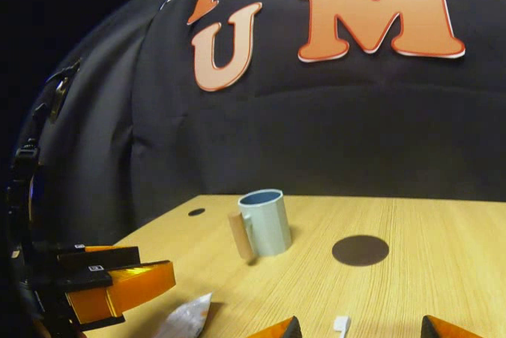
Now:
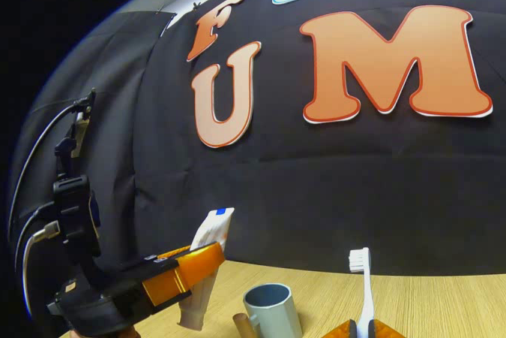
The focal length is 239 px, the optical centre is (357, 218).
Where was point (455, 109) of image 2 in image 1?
[431, 50]
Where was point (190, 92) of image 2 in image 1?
[190, 49]
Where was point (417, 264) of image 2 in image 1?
[398, 186]
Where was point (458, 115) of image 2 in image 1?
[434, 55]
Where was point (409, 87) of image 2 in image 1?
[392, 33]
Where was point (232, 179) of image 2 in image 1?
[228, 117]
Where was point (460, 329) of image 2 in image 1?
[439, 238]
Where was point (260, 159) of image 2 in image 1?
[256, 96]
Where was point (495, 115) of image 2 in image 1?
[467, 57]
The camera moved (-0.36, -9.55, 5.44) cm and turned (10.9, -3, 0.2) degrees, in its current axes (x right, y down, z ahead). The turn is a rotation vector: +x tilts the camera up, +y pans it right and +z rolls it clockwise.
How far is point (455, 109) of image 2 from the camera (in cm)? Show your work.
Match in image 1: (431, 50)
Lens distortion: too large to triangulate
Depth by eye ≈ 37.2 cm
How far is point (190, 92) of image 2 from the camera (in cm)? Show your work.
Match in image 1: (190, 49)
Lens distortion: too large to triangulate
Depth by eye ≈ 50.5 cm
